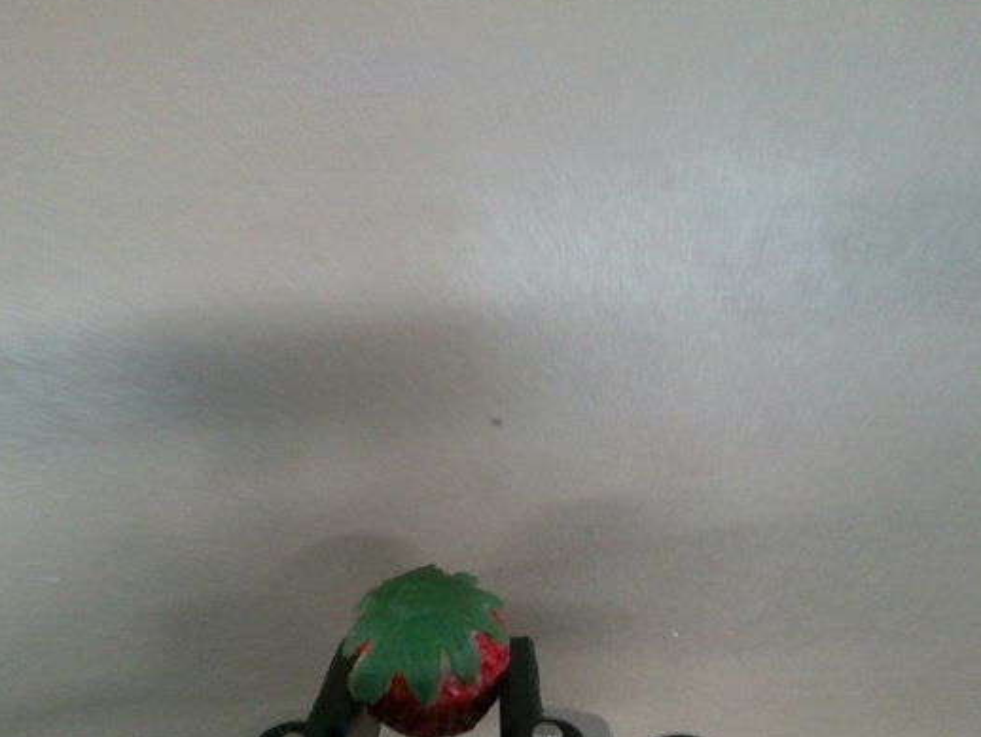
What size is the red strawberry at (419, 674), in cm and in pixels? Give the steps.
True size ≈ 3.3 cm
Opposite edges: (401, 731), (453, 573)
Size in the image = √((453 - 401)² + (731 - 573)²) = 166 px
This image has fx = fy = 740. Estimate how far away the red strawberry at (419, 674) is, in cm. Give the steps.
Distance = focal length · true size / size in the image = 740 · 3.3 / 166 = 14.7 cm
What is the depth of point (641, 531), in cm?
18.7
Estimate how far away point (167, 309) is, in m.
0.179
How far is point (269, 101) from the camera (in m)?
0.172
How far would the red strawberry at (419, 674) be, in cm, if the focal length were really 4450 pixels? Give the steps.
Distance = focal length · true size / size in the image = 4450 · 3.3 / 166 = 88.5 cm
